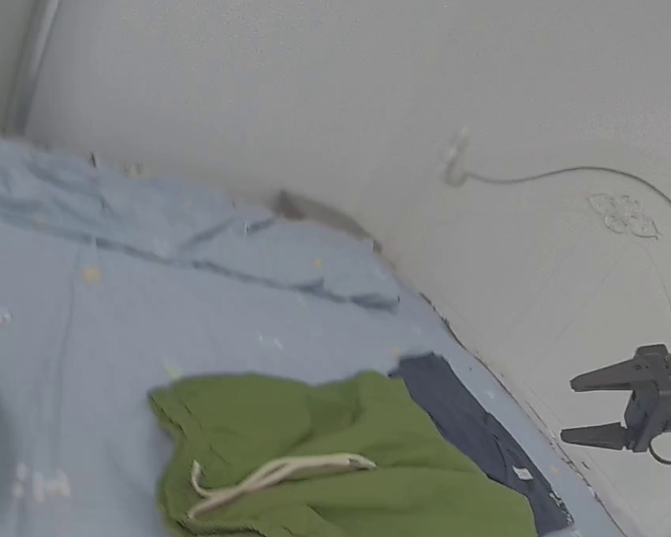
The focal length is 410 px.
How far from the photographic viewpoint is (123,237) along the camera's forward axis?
0.698 metres

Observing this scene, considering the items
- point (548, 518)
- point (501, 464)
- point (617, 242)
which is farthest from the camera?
point (617, 242)

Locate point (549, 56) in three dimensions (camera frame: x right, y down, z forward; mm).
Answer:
(720, -733, 1284)

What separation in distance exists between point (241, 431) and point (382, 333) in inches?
23.21

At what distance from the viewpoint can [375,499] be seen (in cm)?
37.8

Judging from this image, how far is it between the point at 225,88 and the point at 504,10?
3.808 feet

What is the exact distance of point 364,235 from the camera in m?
1.870

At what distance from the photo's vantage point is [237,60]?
161.2 centimetres

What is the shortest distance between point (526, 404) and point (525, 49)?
121.7cm

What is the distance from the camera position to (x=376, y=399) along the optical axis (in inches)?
24.03

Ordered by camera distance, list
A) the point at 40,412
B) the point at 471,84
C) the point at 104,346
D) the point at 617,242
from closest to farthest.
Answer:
the point at 40,412 → the point at 104,346 → the point at 617,242 → the point at 471,84

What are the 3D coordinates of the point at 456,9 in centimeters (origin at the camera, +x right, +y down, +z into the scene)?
(58.9, -125.0, 184.7)

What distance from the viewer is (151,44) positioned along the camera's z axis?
1449mm

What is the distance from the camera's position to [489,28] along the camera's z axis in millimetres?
1582

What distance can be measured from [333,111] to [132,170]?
110.7 centimetres

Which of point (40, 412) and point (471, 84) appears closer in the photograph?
point (40, 412)

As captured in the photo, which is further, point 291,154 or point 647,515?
point 291,154

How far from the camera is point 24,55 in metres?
1.228

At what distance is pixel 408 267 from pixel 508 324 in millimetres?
495

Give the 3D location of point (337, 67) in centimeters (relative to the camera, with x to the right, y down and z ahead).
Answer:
(2.1, -89.0, 178.8)

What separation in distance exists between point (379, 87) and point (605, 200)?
47.71 inches

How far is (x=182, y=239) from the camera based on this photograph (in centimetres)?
77.0

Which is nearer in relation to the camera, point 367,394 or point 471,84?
point 367,394
